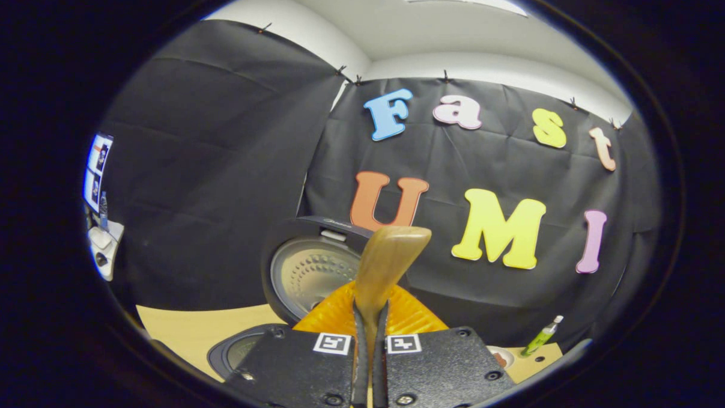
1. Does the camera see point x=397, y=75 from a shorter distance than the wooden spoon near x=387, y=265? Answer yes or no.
No
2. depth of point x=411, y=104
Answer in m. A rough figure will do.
The camera is 0.84 meters from point x=411, y=104.
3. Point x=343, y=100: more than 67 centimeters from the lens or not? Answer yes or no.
Yes
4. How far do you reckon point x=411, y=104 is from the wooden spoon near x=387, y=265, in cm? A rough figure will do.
About 98 centimeters apart.
